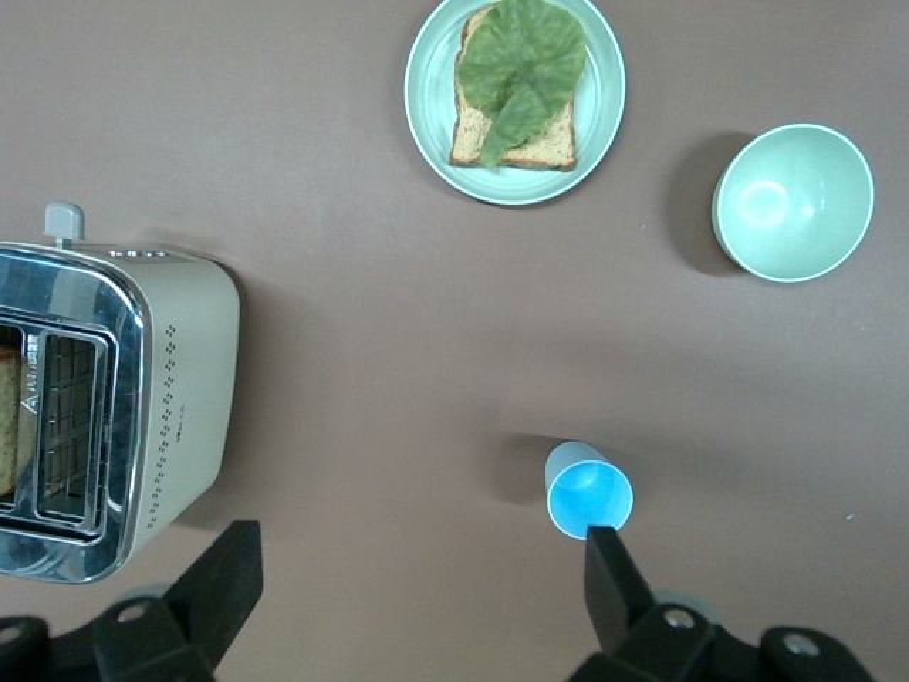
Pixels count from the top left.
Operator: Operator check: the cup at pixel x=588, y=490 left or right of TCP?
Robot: right
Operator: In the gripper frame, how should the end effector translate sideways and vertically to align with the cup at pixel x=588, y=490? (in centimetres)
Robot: right by 14.1, then down by 11.8
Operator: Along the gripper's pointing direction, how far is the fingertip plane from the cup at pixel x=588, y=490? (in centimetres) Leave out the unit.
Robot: 38.5
